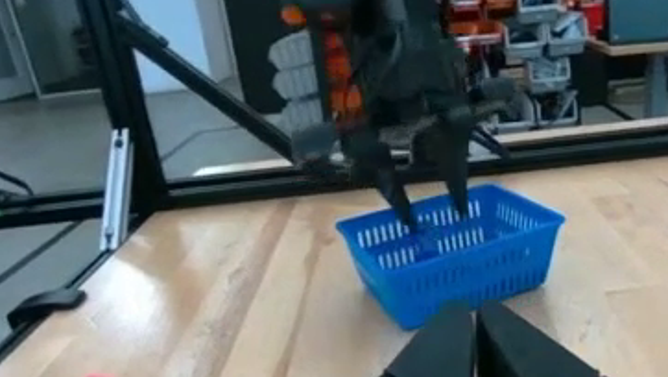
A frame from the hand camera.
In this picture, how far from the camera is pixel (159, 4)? The scene depth at pixel (159, 4) is 4.51 m.
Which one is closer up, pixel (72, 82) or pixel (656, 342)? Measured from the camera, the closer of pixel (72, 82) and pixel (656, 342) is pixel (656, 342).
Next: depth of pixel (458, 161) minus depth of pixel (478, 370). How much farther pixel (458, 161) is than pixel (478, 370) from the camera: 0.37 m.
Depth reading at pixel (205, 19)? Seen from the camera, pixel (205, 19) lies at a depth of 4.54 m.
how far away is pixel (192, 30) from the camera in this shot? The camera sees pixel (192, 30) at a depth of 4.56 m.
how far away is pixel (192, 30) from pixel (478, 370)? Taking depth into account, pixel (478, 370) and pixel (192, 30) are 4.73 m apart.
